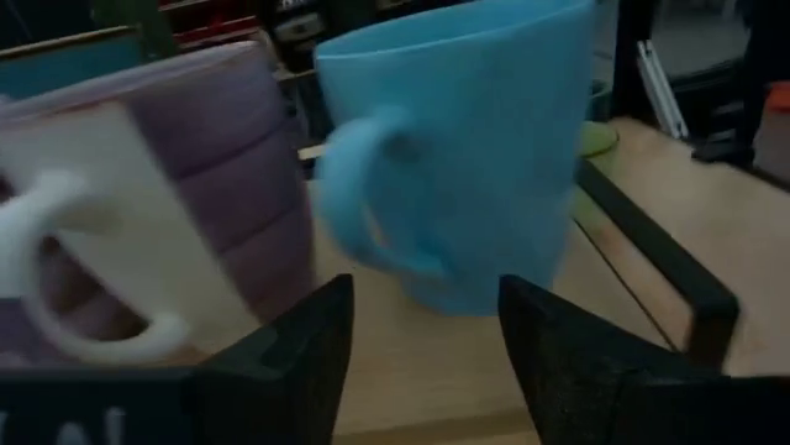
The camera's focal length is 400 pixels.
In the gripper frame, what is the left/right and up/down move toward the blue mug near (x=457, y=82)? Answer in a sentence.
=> The move is 0.3 cm to the right and 5.5 cm up.
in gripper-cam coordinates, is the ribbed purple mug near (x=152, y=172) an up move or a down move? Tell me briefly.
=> Up, in the image.
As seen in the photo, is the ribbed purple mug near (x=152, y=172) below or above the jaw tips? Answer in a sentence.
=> In the photo, the ribbed purple mug near (x=152, y=172) is above the jaw tips.
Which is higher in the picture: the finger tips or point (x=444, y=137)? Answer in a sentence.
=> Point (x=444, y=137) is higher in the picture.
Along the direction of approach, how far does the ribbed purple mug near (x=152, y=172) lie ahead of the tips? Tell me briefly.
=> Around 0.7 cm to go.
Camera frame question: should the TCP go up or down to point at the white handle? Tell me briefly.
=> Needs to go up.
